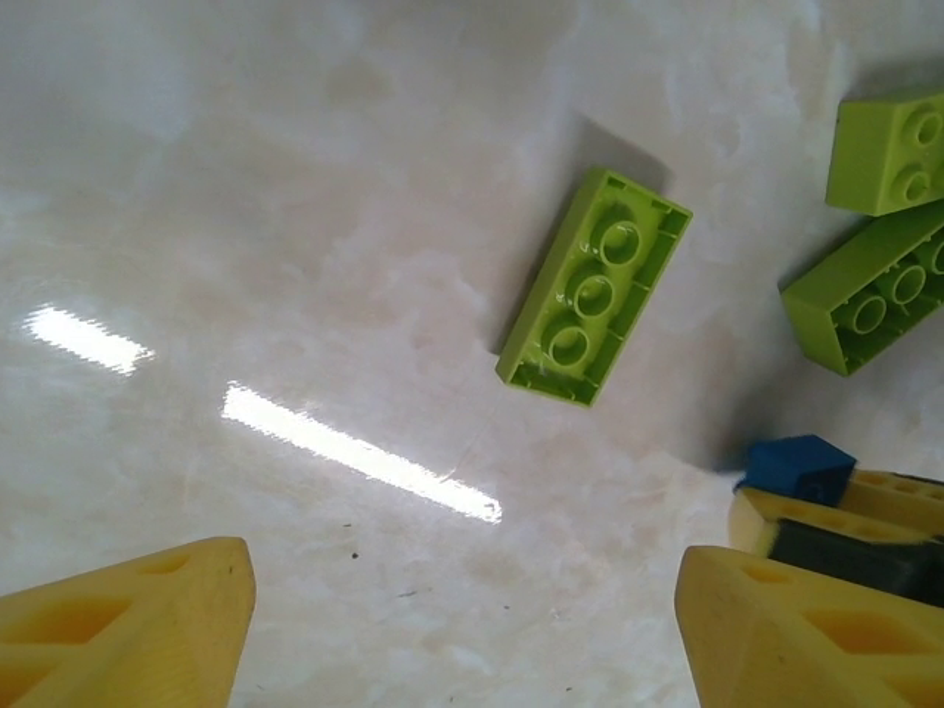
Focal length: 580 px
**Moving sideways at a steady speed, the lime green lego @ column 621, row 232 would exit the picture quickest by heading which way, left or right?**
right

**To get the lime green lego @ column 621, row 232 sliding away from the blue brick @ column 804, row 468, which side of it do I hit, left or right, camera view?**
right

